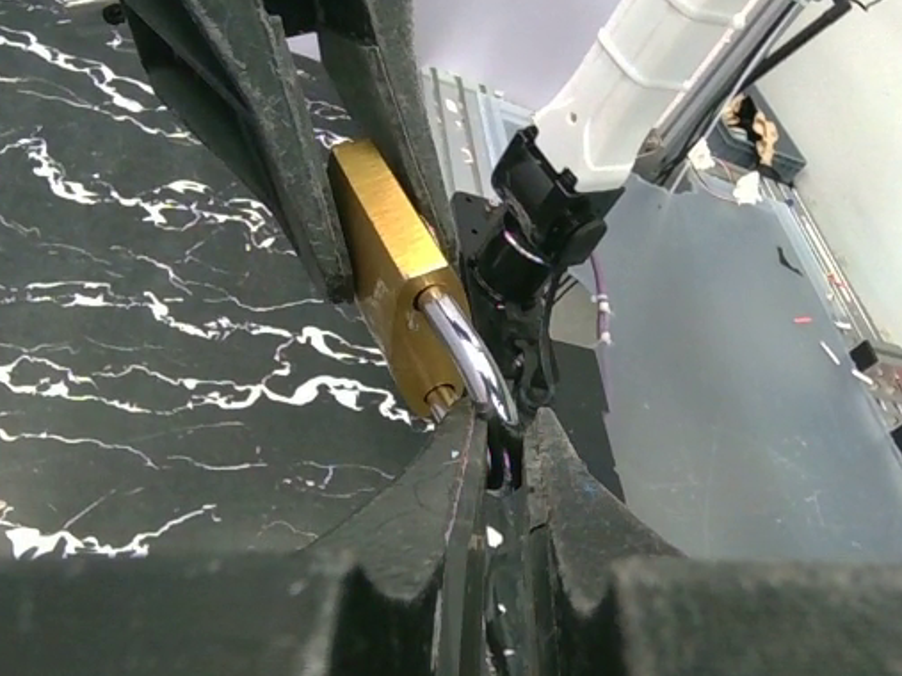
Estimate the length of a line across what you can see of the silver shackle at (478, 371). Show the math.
Actual size ~ 2.8 cm
Opposite edges: (431, 290), (510, 427)
Size in pixels = sqrt((510 - 431)**2 + (427 - 290)**2) = 158 px
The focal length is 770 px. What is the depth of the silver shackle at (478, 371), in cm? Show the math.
Depth = focal length * actual size / size in pixels = 770 * 2.8 / 158 = 13.6 cm
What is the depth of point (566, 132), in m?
0.524
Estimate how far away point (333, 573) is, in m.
0.036
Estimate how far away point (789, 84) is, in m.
3.108
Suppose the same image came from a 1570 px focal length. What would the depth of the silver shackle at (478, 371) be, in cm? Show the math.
Depth = focal length * actual size / size in pixels = 1570 * 2.8 / 158 = 27.8 cm
